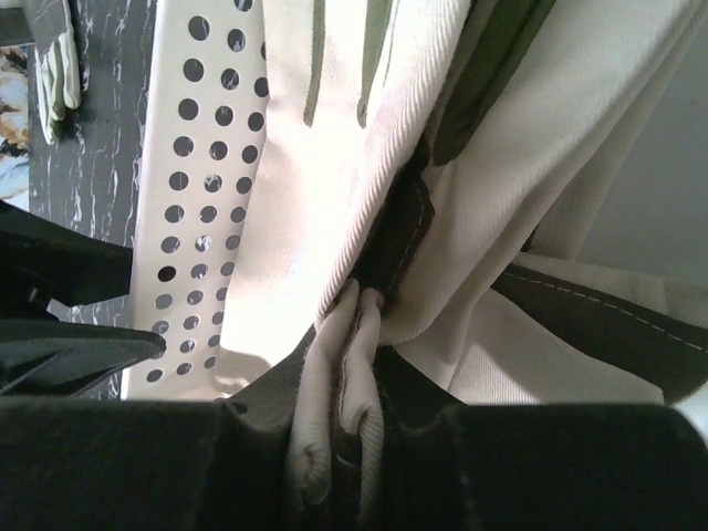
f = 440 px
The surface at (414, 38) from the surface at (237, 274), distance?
roughly 150 millimeters

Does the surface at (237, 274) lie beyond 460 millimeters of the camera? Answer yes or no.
no

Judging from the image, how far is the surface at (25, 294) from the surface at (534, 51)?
roughly 246 millimeters

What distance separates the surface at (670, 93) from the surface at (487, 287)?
roughly 72 millimeters

